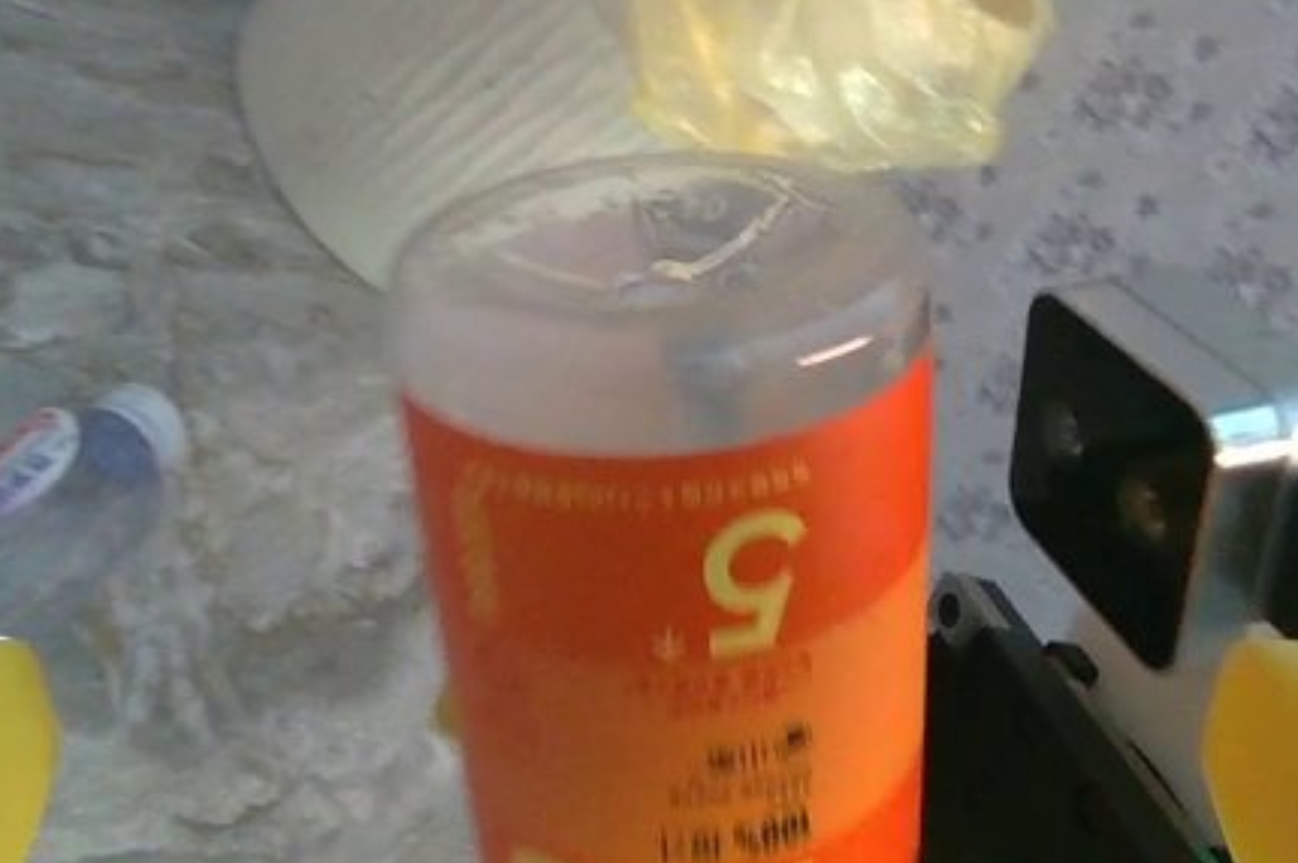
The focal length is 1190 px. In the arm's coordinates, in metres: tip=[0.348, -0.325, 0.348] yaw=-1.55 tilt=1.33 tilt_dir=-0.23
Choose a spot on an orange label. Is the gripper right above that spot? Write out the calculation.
Orange label: pixel (686, 638)
Spot straight below the gripper: below the picture
Error right in the picture ≈ 0.017 m
Error up in the picture ≈ 0.016 m
Picture right, in the arm's axes = (cos(yaw), sin(yaw)) = (cos(-1.55), sin(-1.55)) = (0.021, -1.000)
Picture up, in the arm's axes = (-sin(yaw), cos(yaw)) = (1.000, 0.021)
Move = error right * picture right + error up * picture up = 0.017 * (0.021, -1.000) + 0.016 * (1.000, 0.021) = (0.016, -0.017) m
Target = tip + move = (0.348, -0.325) + (0.016, -0.017) = (0.364, -0.342) m
Distance to move = sqrt(0.016^2 + (-0.017)^2) = 0.023 m
Lined up (within 0.02 m)? 0.023 >= 0.02, so no
